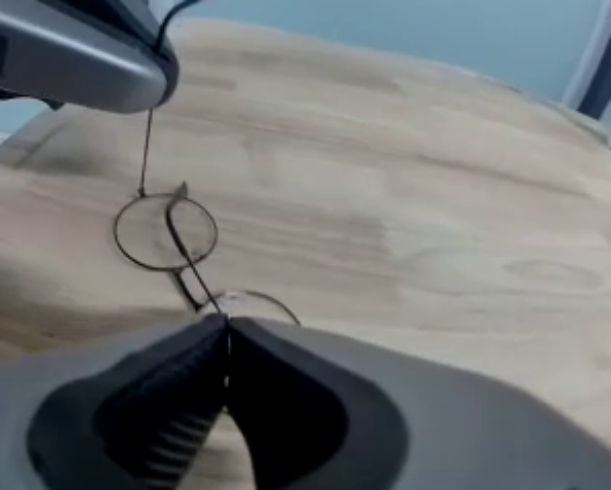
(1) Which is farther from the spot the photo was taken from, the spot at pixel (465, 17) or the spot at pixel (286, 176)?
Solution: the spot at pixel (465, 17)
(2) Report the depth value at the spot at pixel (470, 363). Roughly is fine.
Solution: about 160 mm
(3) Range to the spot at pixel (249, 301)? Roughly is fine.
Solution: about 150 mm
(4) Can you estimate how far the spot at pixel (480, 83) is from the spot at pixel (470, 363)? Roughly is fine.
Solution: about 608 mm
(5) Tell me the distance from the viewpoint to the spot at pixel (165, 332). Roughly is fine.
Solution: about 96 mm
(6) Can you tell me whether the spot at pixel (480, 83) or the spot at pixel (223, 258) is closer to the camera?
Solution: the spot at pixel (223, 258)
